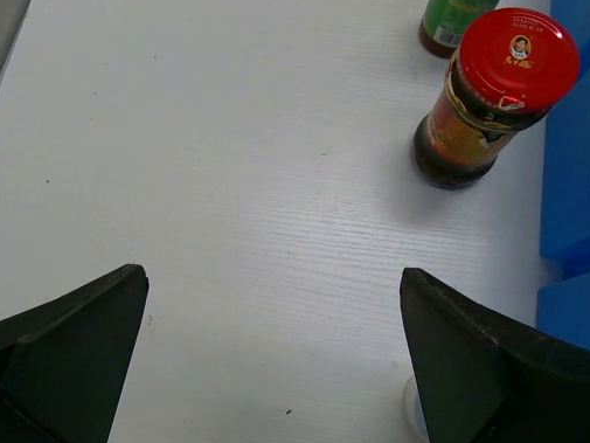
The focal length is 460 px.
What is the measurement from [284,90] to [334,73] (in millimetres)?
48

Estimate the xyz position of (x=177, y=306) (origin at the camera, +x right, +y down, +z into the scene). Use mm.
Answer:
(-92, 67, 357)

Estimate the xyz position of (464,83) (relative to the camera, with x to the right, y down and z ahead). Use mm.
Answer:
(96, -78, 261)

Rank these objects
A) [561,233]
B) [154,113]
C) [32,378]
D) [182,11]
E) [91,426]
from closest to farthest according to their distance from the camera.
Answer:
[32,378]
[91,426]
[561,233]
[154,113]
[182,11]

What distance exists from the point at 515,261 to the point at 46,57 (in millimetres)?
450

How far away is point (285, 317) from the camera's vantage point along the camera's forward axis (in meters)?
0.352

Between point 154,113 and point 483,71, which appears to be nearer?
point 483,71

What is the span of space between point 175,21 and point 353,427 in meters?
0.384

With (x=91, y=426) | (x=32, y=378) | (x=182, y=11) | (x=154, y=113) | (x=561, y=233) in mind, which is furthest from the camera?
(x=182, y=11)

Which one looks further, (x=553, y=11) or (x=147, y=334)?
(x=553, y=11)

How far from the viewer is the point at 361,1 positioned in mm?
430

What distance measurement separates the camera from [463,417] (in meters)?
0.095

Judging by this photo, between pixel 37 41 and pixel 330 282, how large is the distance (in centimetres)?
35.5

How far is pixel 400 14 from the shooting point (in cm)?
42.5

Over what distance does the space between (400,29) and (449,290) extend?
0.363 m

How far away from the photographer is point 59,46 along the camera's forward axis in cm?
42.6

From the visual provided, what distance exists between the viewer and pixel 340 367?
1.120ft

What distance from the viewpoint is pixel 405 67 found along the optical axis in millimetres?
410

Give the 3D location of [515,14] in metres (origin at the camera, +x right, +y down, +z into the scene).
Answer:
(0.125, -0.117, 0.261)

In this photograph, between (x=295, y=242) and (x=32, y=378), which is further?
(x=295, y=242)

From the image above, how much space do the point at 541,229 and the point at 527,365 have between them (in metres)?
0.336

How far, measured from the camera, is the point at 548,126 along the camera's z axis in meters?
0.383

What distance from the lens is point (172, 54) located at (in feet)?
1.376
